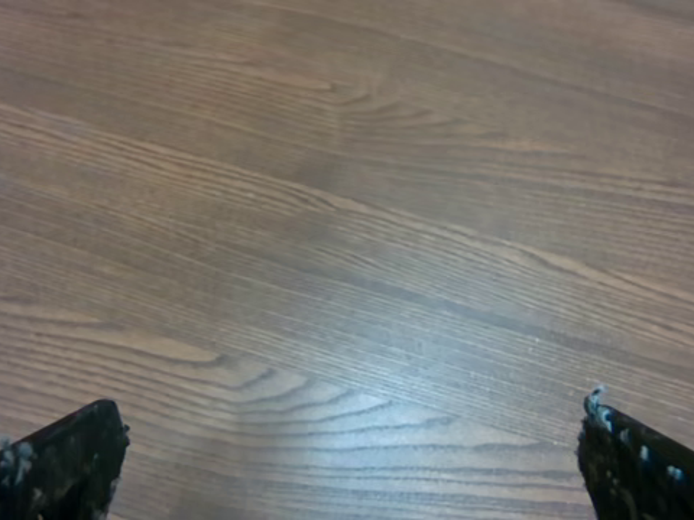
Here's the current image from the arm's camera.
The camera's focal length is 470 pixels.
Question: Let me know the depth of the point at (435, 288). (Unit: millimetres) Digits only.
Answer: 398

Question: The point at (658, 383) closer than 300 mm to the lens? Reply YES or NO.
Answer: NO.

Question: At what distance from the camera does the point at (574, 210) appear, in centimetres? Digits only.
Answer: 44.2

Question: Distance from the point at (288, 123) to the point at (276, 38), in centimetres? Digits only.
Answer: 10.9

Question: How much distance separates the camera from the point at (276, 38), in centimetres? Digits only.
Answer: 48.6

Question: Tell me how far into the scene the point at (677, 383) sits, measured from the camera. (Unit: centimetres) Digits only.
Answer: 38.7

